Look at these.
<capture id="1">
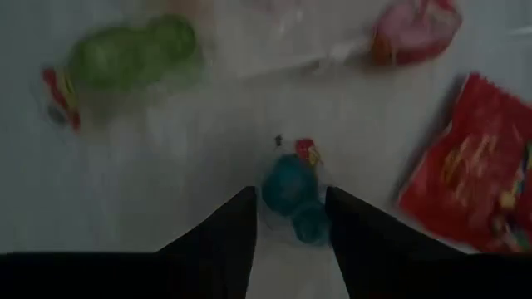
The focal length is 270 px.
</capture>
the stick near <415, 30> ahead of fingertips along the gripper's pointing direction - 1.1 centimeters.
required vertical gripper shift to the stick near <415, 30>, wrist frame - Up: 6.2 centimeters.
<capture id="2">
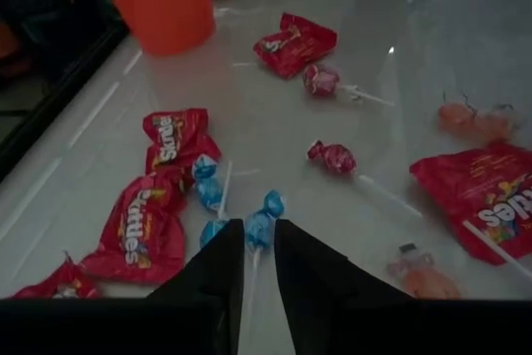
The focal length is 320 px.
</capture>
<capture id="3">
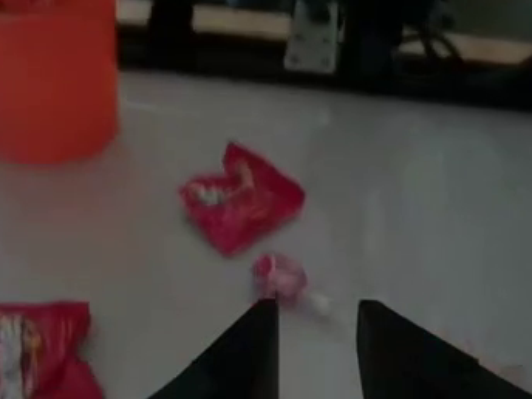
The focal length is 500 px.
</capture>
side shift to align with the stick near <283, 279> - Left: 0.8 centimeters.
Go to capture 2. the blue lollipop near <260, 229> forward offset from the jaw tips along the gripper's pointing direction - 8.1 centimeters.
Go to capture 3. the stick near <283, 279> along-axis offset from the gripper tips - 16.9 centimeters.
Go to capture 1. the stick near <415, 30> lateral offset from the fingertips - Right: 4.3 centimeters.
